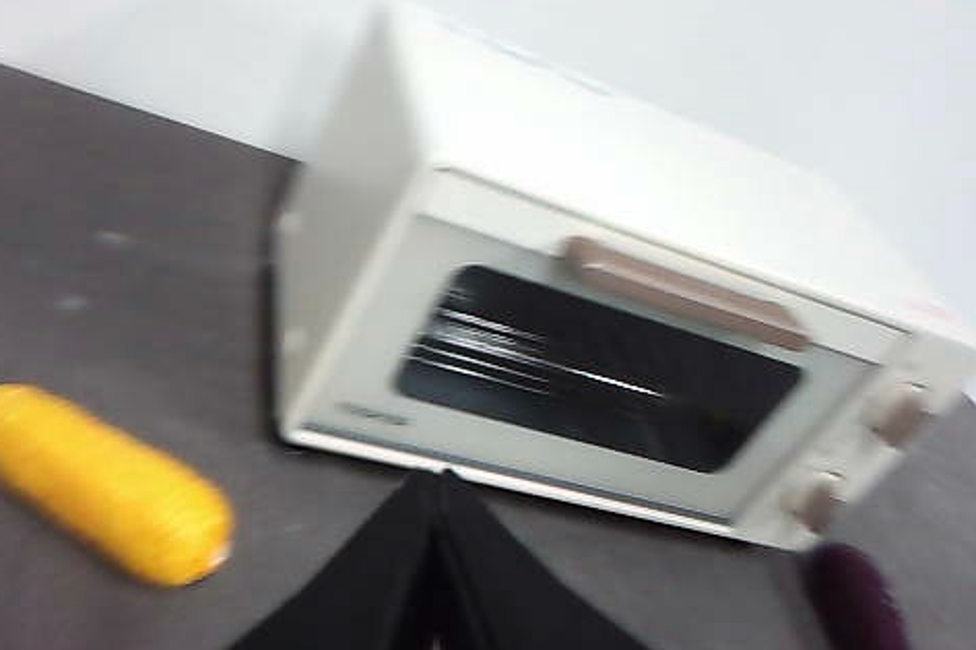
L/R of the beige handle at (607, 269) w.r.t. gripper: right
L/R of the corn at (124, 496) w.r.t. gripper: left
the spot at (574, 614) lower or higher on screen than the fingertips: lower
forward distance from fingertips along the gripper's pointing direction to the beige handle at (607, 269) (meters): 0.293
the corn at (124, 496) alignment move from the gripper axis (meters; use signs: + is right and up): (-0.131, -0.141)
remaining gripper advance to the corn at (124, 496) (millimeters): 239
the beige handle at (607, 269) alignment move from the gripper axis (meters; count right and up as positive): (0.077, -0.058)
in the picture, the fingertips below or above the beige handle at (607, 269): below
